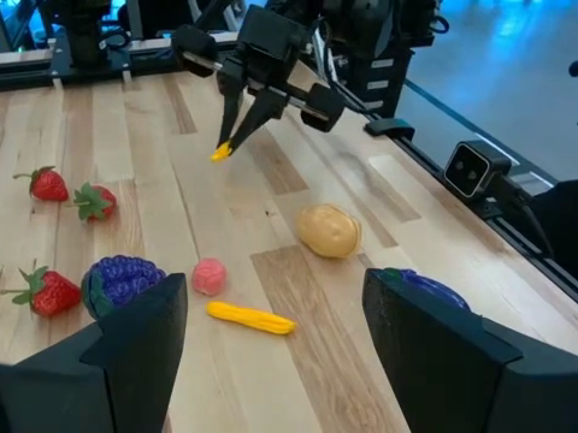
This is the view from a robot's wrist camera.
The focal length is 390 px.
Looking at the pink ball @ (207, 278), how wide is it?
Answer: 26 millimetres
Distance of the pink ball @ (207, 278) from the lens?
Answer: 303 millimetres
